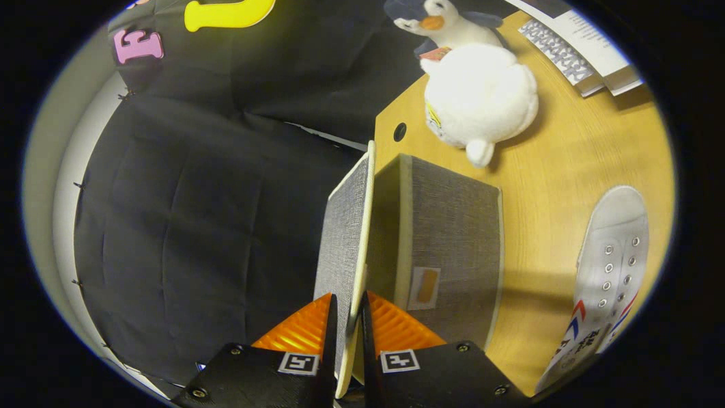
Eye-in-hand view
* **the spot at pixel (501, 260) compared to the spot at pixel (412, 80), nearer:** The spot at pixel (501, 260)
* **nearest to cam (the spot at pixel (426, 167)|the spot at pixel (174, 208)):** The spot at pixel (426, 167)
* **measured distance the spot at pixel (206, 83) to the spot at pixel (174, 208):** 0.629 m
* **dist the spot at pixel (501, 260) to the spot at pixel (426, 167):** 0.173 m
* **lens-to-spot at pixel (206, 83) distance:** 0.630 m
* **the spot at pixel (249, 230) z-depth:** 0.853 m
